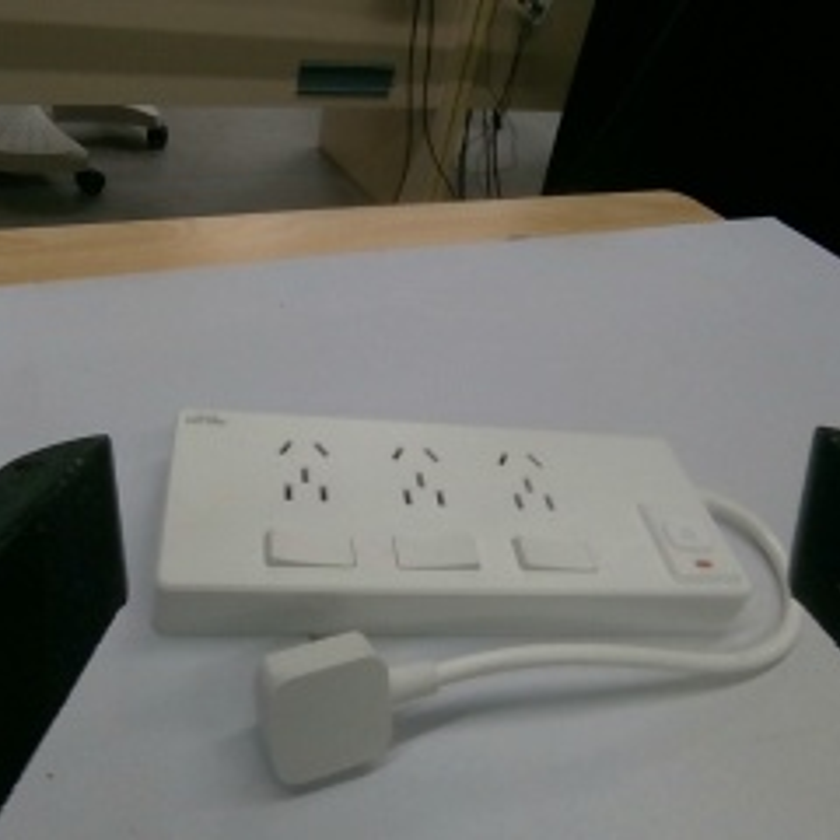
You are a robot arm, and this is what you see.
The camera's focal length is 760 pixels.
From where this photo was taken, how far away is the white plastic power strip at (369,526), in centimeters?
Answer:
about 26.4 centimeters
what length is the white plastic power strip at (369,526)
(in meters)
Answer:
about 0.205 meters
